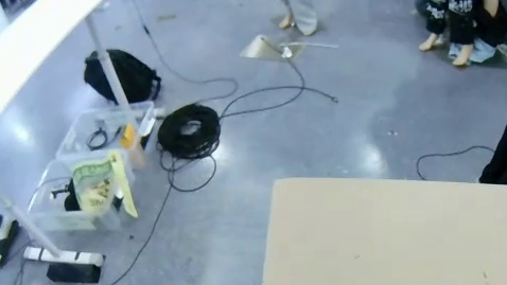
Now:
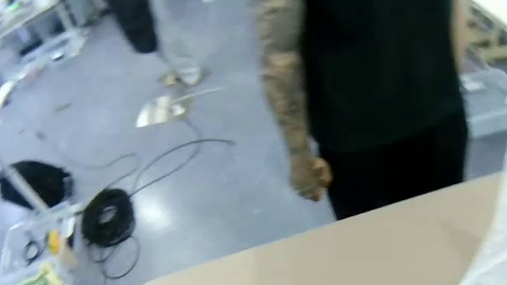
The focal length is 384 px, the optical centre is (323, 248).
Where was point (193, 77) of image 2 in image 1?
[309, 28]
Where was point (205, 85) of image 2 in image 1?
[318, 38]
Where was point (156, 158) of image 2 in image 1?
[254, 90]
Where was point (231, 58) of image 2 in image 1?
[351, 22]
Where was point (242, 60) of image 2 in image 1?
[361, 28]
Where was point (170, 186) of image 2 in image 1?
[261, 121]
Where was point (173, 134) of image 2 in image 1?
[276, 73]
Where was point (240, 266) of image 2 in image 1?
[389, 193]
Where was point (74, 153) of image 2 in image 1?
[170, 61]
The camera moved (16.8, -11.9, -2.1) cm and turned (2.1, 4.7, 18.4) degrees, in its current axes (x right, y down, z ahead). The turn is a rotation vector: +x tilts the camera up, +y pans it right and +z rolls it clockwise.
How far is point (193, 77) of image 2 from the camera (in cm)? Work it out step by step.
In image 1: (309, 28)
Lens distortion: too large to triangulate
Estimated depth: about 249.5 cm
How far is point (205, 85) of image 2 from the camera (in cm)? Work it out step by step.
In image 1: (318, 38)
Lens distortion: too large to triangulate
Estimated depth: about 249.0 cm
